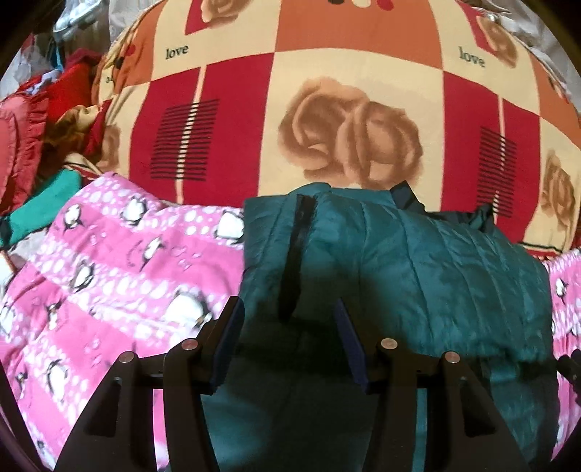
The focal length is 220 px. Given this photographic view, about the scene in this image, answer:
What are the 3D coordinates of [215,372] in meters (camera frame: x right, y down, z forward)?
(-0.027, 0.046, 0.067)

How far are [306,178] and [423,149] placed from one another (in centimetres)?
17.3

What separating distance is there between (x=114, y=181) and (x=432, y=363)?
1.475 ft

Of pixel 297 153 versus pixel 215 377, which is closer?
pixel 215 377

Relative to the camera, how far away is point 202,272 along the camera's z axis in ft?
0.72

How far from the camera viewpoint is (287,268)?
6.71 inches

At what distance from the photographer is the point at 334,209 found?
0.568ft

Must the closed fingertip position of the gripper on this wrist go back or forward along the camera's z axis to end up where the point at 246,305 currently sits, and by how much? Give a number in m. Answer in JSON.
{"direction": "forward", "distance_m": 0.034}

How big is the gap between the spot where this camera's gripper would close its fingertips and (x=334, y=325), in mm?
40

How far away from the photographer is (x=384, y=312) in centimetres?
13.6

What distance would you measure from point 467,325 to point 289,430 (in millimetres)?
146

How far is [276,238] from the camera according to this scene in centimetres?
19.8

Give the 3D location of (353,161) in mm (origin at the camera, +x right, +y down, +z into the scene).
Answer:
(83, -108, 273)

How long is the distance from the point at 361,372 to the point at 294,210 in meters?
0.17

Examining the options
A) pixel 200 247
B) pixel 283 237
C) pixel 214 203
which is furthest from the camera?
pixel 214 203

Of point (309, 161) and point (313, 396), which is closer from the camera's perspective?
point (313, 396)

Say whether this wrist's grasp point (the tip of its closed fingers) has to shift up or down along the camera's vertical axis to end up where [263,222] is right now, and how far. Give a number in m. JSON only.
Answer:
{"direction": "up", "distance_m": 0.055}

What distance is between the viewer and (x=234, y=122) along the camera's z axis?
28.9 cm

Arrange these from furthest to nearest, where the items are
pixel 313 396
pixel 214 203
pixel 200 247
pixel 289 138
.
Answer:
pixel 214 203, pixel 289 138, pixel 200 247, pixel 313 396

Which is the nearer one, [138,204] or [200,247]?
[200,247]

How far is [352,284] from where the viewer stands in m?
0.15

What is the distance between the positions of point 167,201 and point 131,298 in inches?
7.73

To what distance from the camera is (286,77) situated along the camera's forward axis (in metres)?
0.26

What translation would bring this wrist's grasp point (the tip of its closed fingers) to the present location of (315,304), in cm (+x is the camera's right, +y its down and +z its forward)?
(1.7, 0.7, 1.6)

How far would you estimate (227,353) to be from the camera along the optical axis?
8.2 cm

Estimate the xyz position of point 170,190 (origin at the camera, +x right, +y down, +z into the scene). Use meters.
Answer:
(-0.199, -0.087, 0.324)

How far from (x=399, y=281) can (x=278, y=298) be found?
3.60 inches
